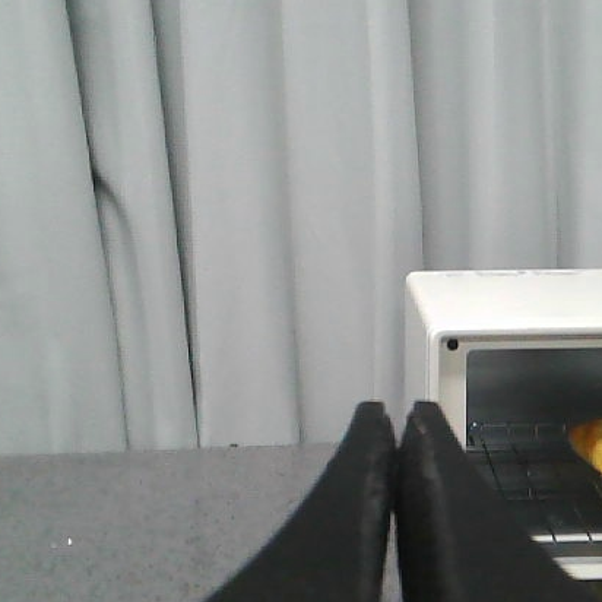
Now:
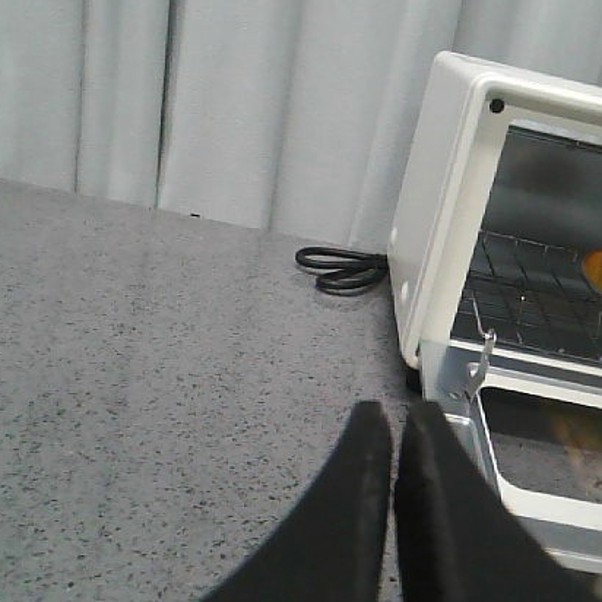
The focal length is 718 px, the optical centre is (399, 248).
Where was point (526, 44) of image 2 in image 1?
[485, 231]
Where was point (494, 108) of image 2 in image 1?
[451, 346]
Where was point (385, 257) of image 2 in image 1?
hidden
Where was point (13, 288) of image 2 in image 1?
[93, 571]
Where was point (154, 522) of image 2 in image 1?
out of view
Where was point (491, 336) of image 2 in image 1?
hidden
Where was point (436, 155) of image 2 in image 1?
[418, 379]
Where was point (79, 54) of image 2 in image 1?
[114, 333]
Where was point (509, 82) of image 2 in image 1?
[455, 329]
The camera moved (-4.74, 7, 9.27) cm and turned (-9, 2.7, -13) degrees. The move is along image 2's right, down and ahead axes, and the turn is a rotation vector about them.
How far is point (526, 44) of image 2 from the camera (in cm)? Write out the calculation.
In image 1: (485, 231)
Lens distortion: small
Without the rotation = (485, 231) rotated by (9, -2.7, 13) degrees = (467, 134)
Parallax in y = 134 - 44 = 90 px
Pixels from centre = 134 - 248 = -114 px
Depth = (focal length * move down - pixels from centre * move ahead) / parallax = (718 * 7 - (-114) * 9.27) / 90 = (5026 - (-1056.78)) / 90 = 6082.78 / 90 = 67.6 cm
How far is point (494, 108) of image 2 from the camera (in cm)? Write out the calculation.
In image 1: (451, 346)
Lens distortion: small
Without the rotation = (451, 346) rotated by (9, -2.7, 13) degrees = (407, 239)
Parallax in y = 239 - 108 = 131 px
Pixels from centre = 239 - 248 = -9 px
Depth = (focal length * move down - pixels from centre * move ahead) / parallax = (718 * 7 - (-9) * 9.27) / 131 = (5026 - (-83.43)) / 131 = 5109.43 / 131 = 39.0 cm
